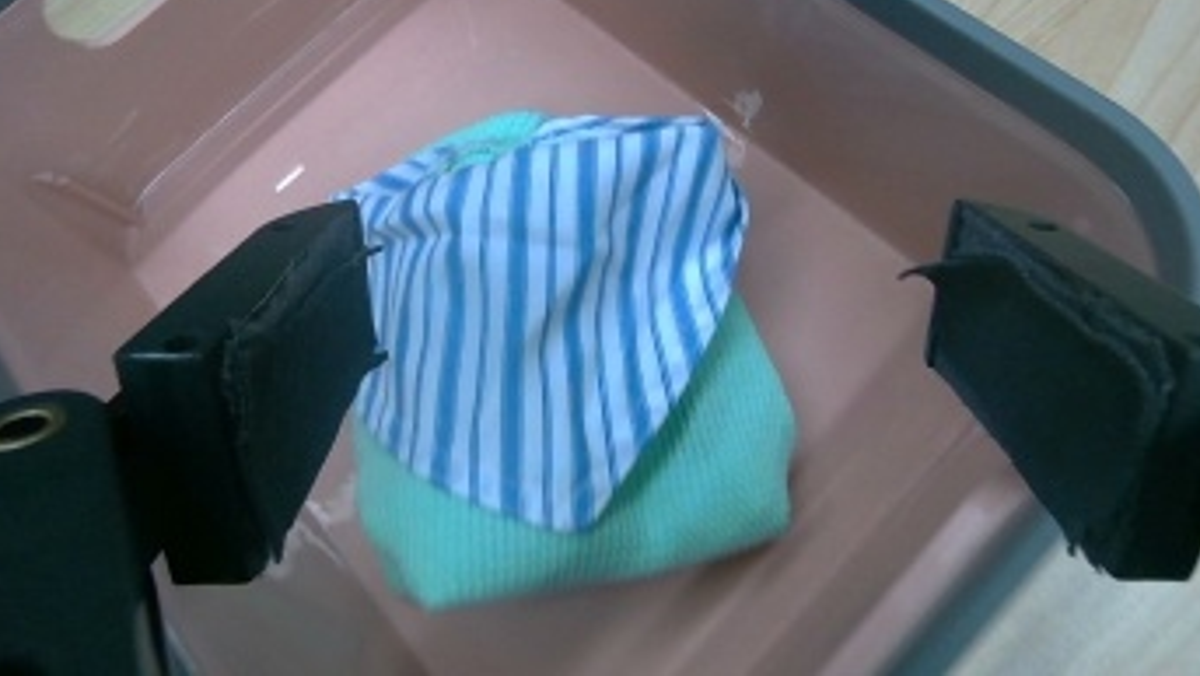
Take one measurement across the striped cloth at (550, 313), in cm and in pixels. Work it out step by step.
Real span ≈ 9.7 cm
Edges: (542, 126), (561, 528)
Span in the image = sqrt((561 - 542)^2 + (528 - 126)^2) = 402 px
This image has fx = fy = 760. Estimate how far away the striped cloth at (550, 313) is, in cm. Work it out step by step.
Depth = focal length * real span / span in the image = 760 * 9.7 / 402 = 18.3 cm
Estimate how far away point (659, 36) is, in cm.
23.9
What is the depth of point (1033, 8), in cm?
24.5
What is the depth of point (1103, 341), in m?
0.074
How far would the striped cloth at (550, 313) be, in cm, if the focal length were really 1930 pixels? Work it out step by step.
Depth = focal length * real span / span in the image = 1930 * 9.7 / 402 = 46.6 cm
